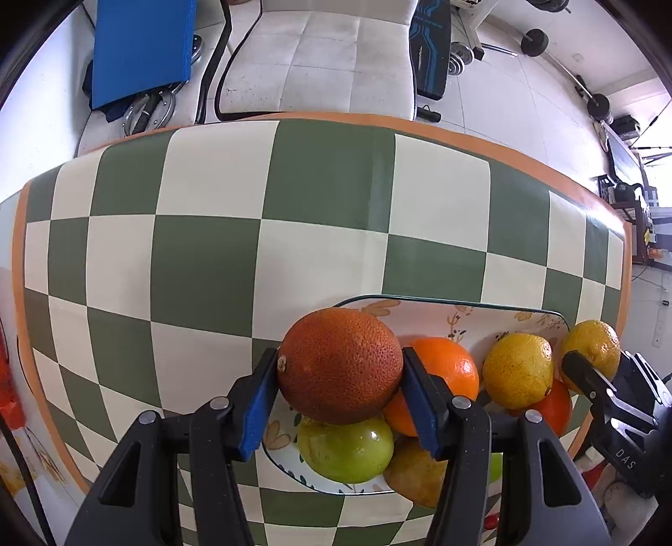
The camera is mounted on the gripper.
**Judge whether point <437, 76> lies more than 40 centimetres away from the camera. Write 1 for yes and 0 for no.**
1

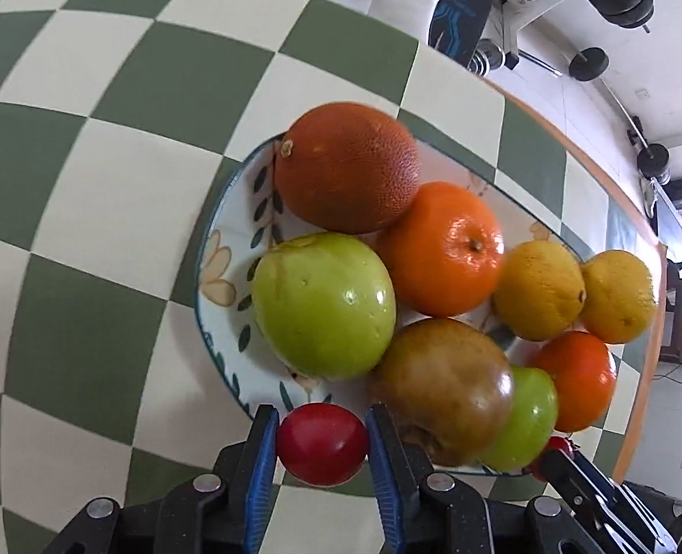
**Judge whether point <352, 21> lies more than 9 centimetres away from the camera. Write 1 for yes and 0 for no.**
1

